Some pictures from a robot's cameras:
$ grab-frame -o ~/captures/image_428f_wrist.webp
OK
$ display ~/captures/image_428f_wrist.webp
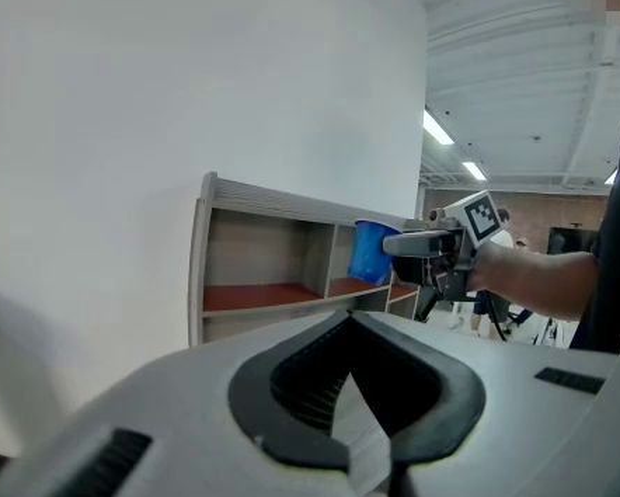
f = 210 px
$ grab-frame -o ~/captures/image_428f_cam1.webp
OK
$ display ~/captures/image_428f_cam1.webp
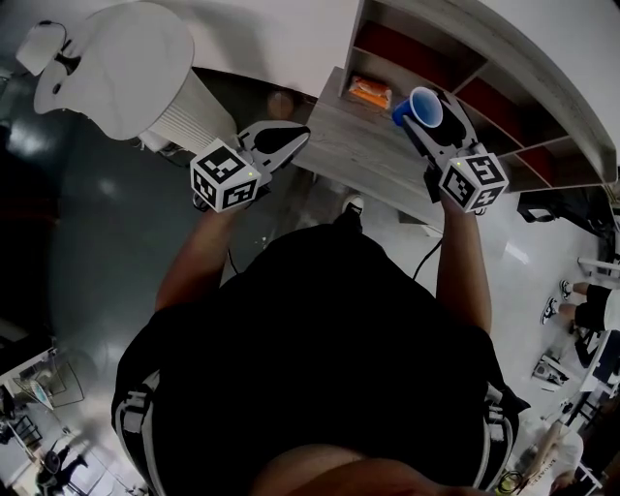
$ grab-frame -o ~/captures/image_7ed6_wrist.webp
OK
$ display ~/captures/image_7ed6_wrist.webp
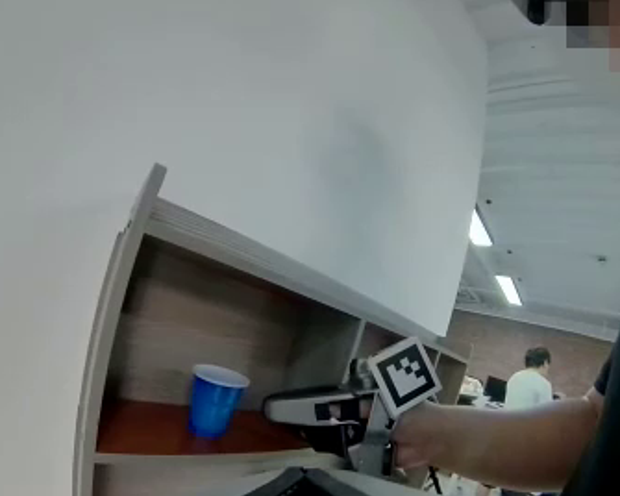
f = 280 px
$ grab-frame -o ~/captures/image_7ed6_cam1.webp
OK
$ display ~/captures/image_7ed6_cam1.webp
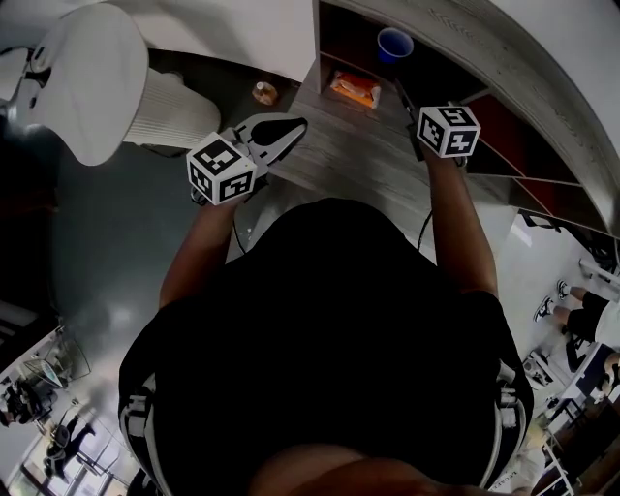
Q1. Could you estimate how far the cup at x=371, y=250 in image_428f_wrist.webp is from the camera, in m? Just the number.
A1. 0.266

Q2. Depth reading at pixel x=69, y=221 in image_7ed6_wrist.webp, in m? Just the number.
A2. 0.275

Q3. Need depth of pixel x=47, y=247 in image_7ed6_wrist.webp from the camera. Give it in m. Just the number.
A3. 0.256

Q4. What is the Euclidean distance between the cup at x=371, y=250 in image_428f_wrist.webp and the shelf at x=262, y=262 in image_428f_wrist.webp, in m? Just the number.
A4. 0.402

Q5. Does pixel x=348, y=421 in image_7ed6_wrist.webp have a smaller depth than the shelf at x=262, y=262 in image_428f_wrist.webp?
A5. yep

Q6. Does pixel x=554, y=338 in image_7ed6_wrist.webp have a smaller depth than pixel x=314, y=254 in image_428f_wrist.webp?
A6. nope

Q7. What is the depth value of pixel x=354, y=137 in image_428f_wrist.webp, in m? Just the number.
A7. 0.685

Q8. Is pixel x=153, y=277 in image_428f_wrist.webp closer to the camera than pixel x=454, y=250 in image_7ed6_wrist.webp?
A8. yep

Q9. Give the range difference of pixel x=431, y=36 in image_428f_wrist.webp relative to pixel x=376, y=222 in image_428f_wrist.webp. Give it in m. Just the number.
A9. 0.743

